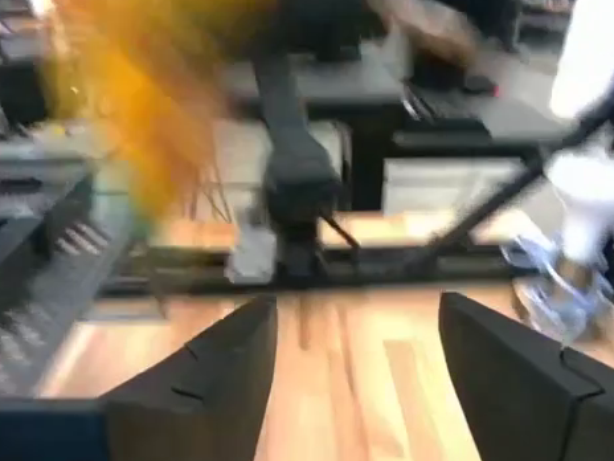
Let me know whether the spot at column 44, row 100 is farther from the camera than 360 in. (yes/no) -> no
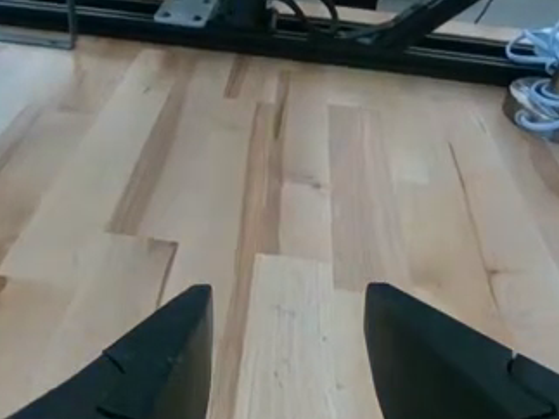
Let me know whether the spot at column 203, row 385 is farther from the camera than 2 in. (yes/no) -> yes
